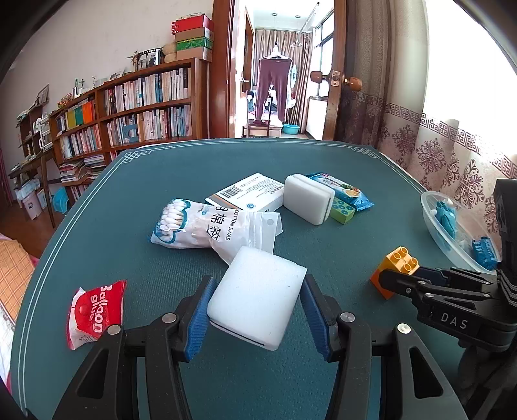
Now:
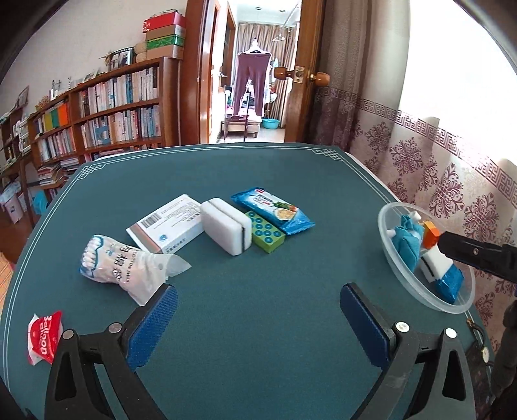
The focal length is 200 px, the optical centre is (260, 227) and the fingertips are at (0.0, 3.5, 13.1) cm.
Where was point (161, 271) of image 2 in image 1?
[271, 227]
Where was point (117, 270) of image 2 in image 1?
[214, 228]
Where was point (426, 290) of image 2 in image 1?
[467, 255]
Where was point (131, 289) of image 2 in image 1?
[229, 249]
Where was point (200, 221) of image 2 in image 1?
[282, 194]
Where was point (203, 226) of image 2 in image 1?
[283, 200]
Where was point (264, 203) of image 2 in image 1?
[332, 184]
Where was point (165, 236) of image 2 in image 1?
[252, 204]
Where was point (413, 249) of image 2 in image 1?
[451, 225]
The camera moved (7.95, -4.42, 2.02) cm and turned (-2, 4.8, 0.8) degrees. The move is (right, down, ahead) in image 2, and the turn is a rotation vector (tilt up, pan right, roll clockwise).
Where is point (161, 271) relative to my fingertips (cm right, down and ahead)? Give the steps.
In image 1: (271, 227)
Lens distortion: too large to triangulate
Depth ≈ 15.3 cm
Right of the camera ≈ -8.5 cm
Down from the camera ≈ 3.8 cm
Offset = (right, down, depth) - fingertips = (-8.5, 3.8, 15.3) - (0.0, 3.5, 13.1) = (-8.5, 0.3, 2.2) cm
Is that point where the fingertips would close? no
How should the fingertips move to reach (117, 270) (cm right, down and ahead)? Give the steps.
In image 1: (214, 228)
Lens distortion: too large to triangulate
Depth ≈ 14.8 cm
Right of the camera ≈ -13.3 cm
Down from the camera ≈ 4.0 cm
Offset = (right, down, depth) - fingertips = (-13.3, 4.0, 14.8) - (0.0, 3.5, 13.1) = (-13.3, 0.5, 1.7) cm
Is that point where the fingertips would close? no
